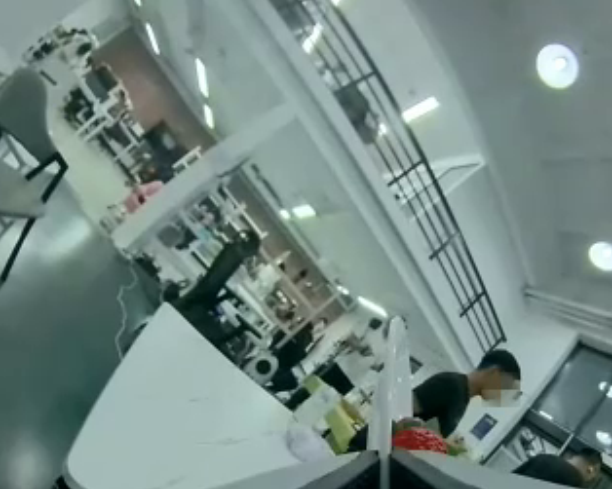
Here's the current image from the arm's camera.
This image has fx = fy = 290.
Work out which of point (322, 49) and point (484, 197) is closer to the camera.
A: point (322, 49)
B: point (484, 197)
A: point (322, 49)

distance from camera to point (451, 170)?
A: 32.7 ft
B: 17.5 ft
B: 17.5 ft

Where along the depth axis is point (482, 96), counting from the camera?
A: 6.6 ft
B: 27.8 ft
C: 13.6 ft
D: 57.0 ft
C: 13.6 ft

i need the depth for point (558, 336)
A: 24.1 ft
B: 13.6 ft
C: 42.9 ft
B: 13.6 ft

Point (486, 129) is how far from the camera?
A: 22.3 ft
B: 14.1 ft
B: 14.1 ft

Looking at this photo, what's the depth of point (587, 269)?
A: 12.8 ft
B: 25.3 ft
A: 12.8 ft

